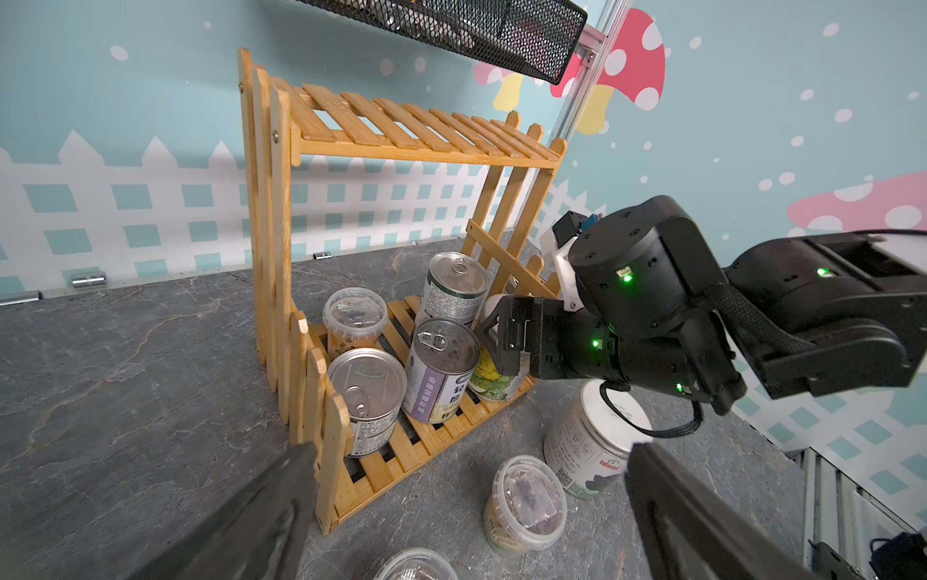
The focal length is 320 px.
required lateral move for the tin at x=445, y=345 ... Left.
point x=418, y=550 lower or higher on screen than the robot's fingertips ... Lower.
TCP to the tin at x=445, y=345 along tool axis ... 21.6 centimetres.
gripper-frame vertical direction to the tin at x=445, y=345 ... Down.
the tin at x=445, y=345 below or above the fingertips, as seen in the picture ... Above.
